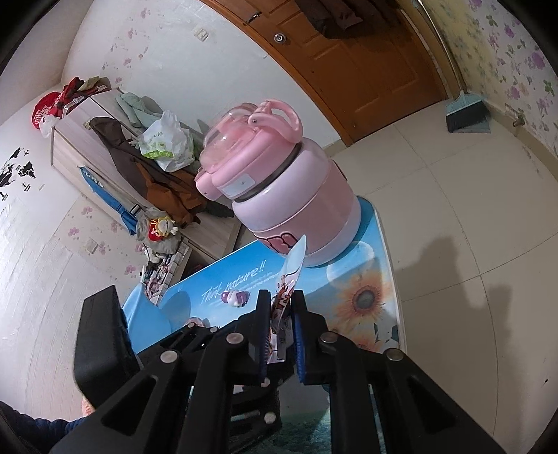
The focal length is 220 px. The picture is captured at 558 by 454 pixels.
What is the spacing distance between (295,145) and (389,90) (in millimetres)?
1397

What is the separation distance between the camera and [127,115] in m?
1.114

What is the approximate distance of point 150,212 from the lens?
1.114 metres

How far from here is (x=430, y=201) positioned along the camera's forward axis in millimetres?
740

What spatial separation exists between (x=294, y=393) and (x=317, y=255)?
12.4cm

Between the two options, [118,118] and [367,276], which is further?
[118,118]

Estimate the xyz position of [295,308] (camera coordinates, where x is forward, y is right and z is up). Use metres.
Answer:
(0.099, 0.008, -0.039)

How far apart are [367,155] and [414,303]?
0.960 metres

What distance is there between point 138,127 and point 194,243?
95.0 centimetres

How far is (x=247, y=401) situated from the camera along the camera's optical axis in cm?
10.0

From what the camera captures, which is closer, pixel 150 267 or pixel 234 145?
pixel 234 145

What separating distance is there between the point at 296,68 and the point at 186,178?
3.189 feet

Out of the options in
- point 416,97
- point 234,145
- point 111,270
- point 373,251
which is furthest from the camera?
point 111,270

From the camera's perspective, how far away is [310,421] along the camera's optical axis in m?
0.110

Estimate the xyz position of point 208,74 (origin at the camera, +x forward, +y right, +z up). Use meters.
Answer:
(1.149, -0.474, 1.052)

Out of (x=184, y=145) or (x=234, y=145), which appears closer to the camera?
(x=234, y=145)

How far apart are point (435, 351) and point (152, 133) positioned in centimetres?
168.1

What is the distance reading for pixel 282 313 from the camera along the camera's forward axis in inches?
4.24

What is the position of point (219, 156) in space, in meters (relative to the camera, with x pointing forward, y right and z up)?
(0.157, -0.046, 0.055)

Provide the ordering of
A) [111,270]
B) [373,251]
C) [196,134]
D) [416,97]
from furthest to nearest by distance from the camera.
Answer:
[196,134] > [111,270] > [416,97] > [373,251]

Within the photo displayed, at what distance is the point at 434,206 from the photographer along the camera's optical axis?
2.341 feet

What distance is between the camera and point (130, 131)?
1.098 metres

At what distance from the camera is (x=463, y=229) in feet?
1.864
